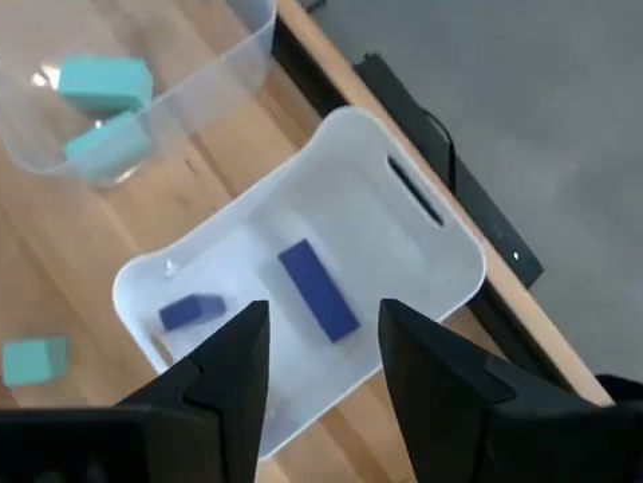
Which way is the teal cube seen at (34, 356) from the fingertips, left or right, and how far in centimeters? left: 18.9
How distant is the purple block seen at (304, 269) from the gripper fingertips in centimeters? 20.9
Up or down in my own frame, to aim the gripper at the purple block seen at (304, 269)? down
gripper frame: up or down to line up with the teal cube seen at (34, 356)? down
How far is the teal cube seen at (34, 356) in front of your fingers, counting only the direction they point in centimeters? 15.8
